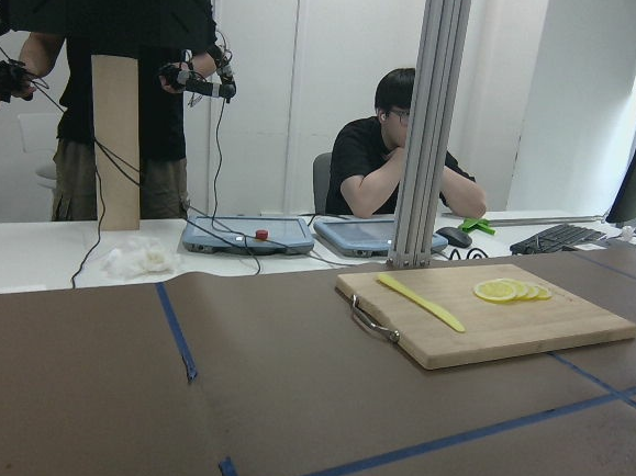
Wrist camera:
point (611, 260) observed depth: 98.9 centimeters
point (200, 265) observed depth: 105.8 centimeters
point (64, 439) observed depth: 39.2 centimeters
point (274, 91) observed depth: 262.9 centimeters
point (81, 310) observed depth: 59.7 centimeters
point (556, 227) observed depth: 160.4 centimeters
